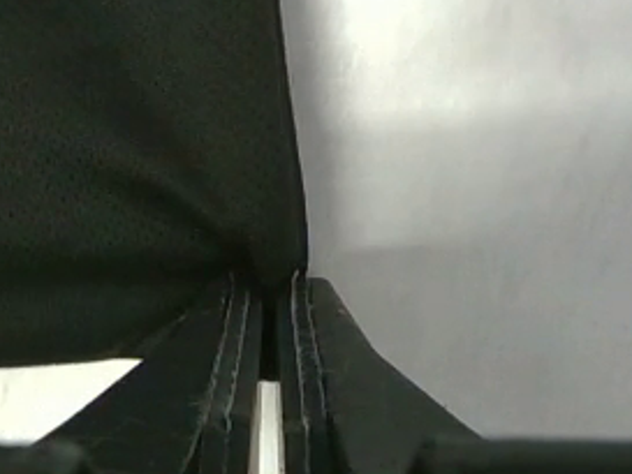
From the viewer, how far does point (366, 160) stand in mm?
144

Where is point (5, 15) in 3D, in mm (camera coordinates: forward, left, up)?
(137, 48, 34)

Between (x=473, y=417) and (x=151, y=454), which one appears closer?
(x=151, y=454)

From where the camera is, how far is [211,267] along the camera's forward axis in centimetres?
14.6

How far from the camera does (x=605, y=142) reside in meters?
0.14

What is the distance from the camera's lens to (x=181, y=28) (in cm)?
13.5

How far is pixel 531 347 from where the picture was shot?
149mm

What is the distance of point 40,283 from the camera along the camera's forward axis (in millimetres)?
150

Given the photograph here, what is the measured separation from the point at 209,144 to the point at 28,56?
0.103 ft

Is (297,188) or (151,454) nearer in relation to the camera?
(151,454)

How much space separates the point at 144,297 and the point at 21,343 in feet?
0.08

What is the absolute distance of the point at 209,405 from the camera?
0.09 m

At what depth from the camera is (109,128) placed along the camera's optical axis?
0.459 feet

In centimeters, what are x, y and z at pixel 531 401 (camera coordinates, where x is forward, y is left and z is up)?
(15.1, -3.5, -2.6)

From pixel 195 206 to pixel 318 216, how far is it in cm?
2.0

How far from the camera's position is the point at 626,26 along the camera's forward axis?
0.431ft

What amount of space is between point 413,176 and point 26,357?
0.238 feet

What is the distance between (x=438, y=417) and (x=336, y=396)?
0.01 m

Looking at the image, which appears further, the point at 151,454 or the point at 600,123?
the point at 600,123

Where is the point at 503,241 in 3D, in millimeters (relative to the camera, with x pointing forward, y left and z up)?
(144, -29, -1)
